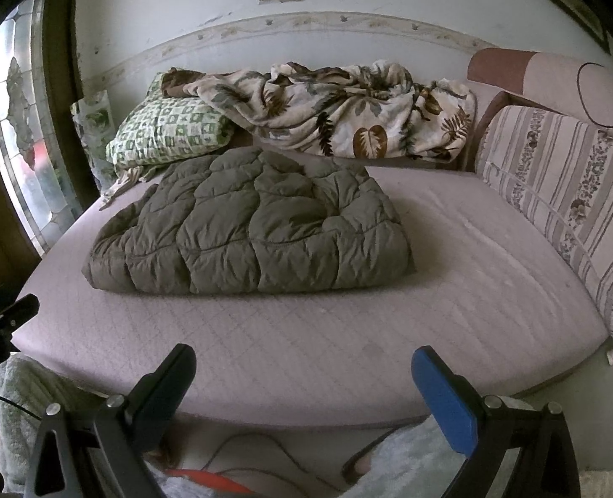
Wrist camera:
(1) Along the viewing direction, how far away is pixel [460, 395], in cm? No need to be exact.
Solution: Around 7 cm
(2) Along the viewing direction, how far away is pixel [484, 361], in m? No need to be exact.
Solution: Around 0.25 m
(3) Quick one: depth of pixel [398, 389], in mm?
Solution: Around 245 mm
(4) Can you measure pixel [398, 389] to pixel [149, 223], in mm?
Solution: Around 397 mm
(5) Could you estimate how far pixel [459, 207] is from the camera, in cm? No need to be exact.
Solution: Around 57 cm
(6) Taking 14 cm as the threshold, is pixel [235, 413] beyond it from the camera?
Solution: Yes
